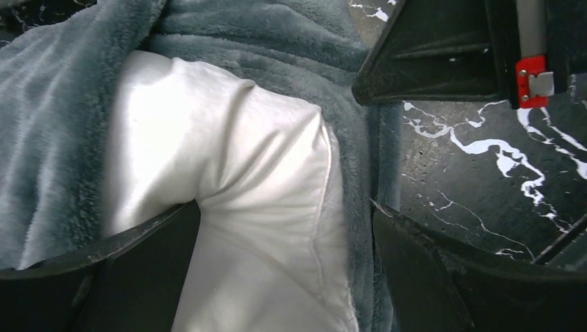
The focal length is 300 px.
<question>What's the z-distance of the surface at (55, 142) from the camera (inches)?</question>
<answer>5.1 inches</answer>
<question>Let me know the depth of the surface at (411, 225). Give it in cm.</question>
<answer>10.7 centimeters</answer>
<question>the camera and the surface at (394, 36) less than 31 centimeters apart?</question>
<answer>yes</answer>
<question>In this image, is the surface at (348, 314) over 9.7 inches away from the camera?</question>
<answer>no</answer>
